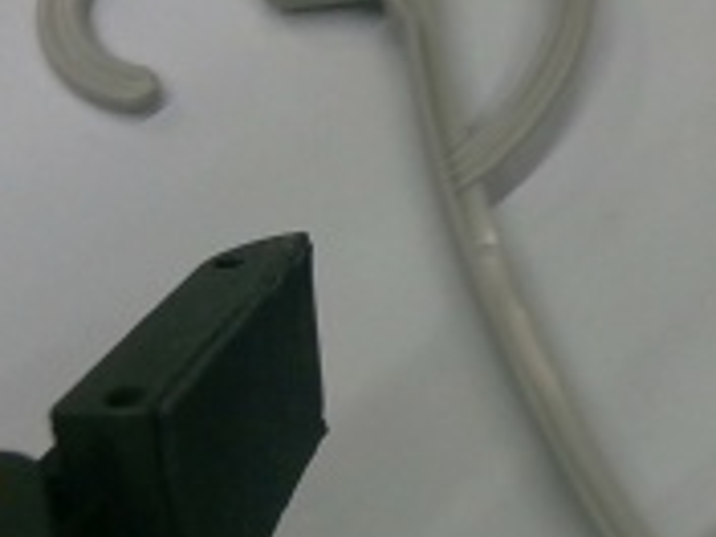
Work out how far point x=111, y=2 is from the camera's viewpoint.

About 238 mm from the camera.

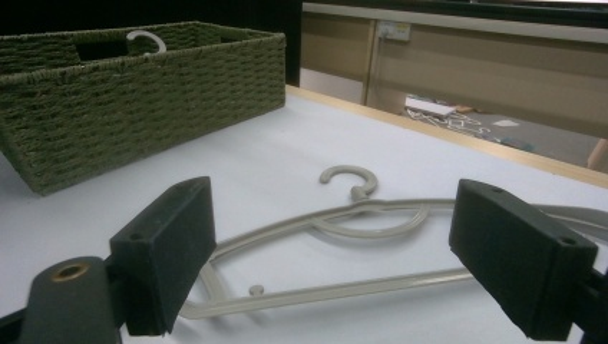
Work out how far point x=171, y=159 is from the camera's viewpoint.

About 399 mm from the camera.

